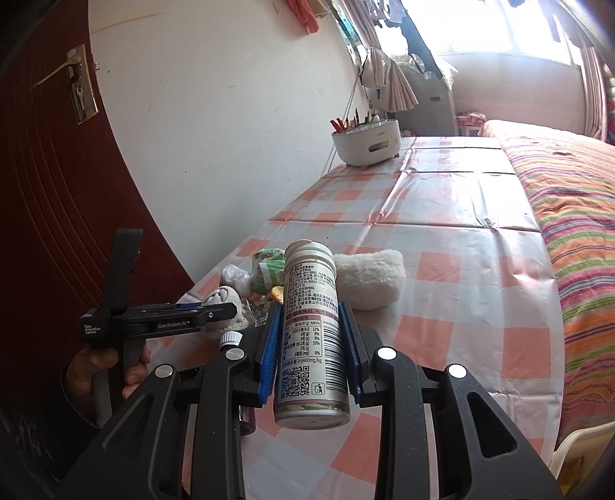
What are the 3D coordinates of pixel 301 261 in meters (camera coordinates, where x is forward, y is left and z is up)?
(0.127, 0.005, -0.005)

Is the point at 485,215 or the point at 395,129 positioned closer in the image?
the point at 485,215

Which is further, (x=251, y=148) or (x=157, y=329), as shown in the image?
(x=251, y=148)

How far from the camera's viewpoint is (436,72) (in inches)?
46.91

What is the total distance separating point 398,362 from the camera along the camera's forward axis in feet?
0.233

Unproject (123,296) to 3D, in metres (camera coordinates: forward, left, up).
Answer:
(0.157, 0.163, -0.039)

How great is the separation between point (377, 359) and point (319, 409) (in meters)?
0.027

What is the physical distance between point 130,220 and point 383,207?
49.1 cm

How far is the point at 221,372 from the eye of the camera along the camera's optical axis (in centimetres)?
6.7

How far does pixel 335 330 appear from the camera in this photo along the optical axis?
9.8cm

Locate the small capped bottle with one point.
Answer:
(230,340)

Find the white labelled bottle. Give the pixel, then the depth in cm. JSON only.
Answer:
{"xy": [310, 331], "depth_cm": 9.4}

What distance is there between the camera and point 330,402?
7.1 cm

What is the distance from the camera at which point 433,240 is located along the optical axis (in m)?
0.310

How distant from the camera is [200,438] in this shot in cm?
4.0

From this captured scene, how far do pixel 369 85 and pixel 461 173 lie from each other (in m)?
1.299

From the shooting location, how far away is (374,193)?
501 millimetres

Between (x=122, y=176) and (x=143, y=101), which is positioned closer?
(x=122, y=176)

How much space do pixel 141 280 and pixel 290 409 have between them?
45.3 centimetres
